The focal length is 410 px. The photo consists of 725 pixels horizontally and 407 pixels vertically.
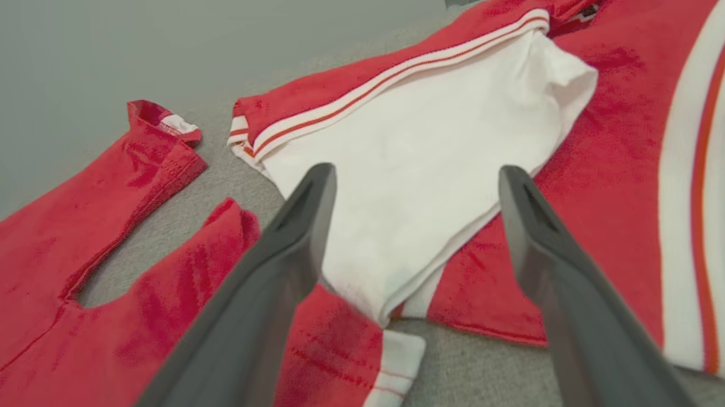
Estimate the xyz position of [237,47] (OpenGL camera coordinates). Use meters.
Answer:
(-0.188, 0.236, -0.613)

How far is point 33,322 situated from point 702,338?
264 millimetres

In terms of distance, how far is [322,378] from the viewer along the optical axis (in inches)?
4.92

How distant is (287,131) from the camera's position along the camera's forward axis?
212 mm

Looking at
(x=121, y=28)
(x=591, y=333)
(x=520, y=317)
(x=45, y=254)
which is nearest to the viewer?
(x=591, y=333)

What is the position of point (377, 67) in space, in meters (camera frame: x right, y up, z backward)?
(0.008, 0.071, -0.208)

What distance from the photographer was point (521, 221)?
8.4cm

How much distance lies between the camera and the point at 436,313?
0.135m

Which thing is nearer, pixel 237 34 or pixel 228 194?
pixel 228 194

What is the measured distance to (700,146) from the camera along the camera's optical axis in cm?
12.8

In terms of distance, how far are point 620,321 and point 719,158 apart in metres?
0.106

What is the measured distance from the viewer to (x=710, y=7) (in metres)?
0.145

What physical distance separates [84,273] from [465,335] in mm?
188

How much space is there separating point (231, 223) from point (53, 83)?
653 millimetres

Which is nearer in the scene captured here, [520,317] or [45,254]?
[520,317]

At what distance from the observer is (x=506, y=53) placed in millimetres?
169

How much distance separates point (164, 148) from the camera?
0.822 feet

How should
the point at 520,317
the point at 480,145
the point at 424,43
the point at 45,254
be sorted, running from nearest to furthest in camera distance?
the point at 520,317, the point at 480,145, the point at 424,43, the point at 45,254

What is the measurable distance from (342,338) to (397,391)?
0.073ft

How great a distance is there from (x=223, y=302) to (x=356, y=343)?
0.220ft

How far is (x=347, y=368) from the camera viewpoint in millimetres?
128

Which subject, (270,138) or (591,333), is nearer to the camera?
(591,333)

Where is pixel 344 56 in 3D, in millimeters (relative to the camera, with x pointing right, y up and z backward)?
(-14, 111, -301)
